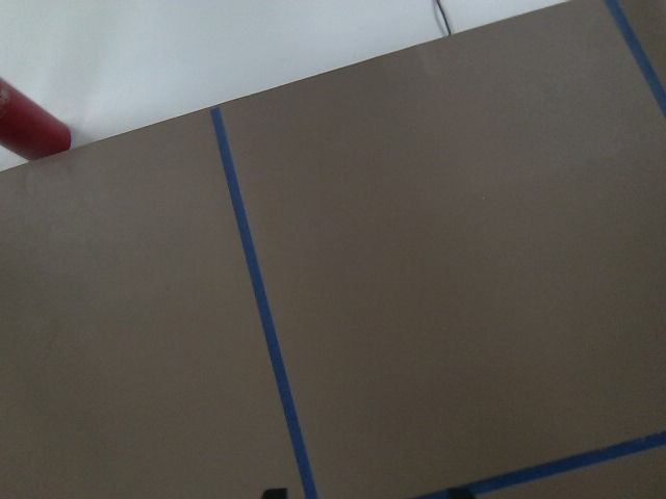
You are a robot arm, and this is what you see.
(1) camera to the spot at (214, 199) distance pls
(1) 34.9 inches (2) 17.3 inches
Solution: (2) 17.3 inches
(2) Taking depth into account, what's the distance between the spot at (214, 199) and the spot at (98, 343)?
(1) 6.4 inches (2) 2.2 inches (3) 3.7 inches
Solution: (1) 6.4 inches
(3) Could you work out the distance between the spot at (340, 192) and the spot at (382, 429)?
(1) 7.9 inches (2) 14.6 inches (3) 4.3 inches (4) 2.3 inches
Solution: (1) 7.9 inches
(4) Depth estimate for the spot at (98, 343), please.
(1) 10.9 inches (2) 16.7 inches (3) 25.5 inches (4) 7.2 inches
Solution: (2) 16.7 inches
(5) So how far away from us is the spot at (382, 429) in this picture?
(1) 8.8 inches (2) 15.1 inches
Solution: (2) 15.1 inches
(6) Could you tell me how far apart the spot at (355, 431) and the spot at (117, 338) really are?
(1) 8.7 inches (2) 2.9 inches (3) 4.2 inches (4) 6.0 inches
Solution: (1) 8.7 inches
(7) Distance of the spot at (355, 431) from the lens?
(1) 8.8 inches (2) 15.1 inches
Solution: (2) 15.1 inches
(8) What is the depth value of the spot at (60, 269)?
(1) 9.8 inches (2) 31.2 inches (3) 17.5 inches
Solution: (3) 17.5 inches
